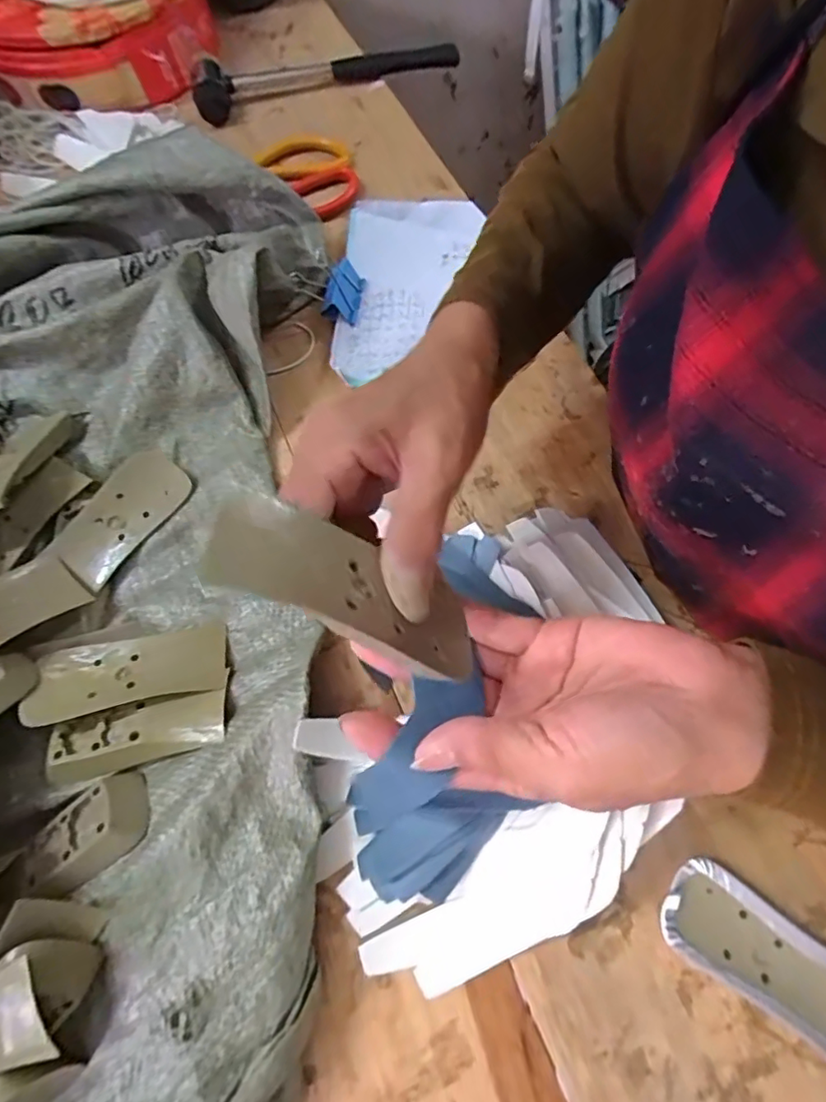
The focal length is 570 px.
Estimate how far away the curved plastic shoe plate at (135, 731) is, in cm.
32.0
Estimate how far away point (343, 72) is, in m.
0.572
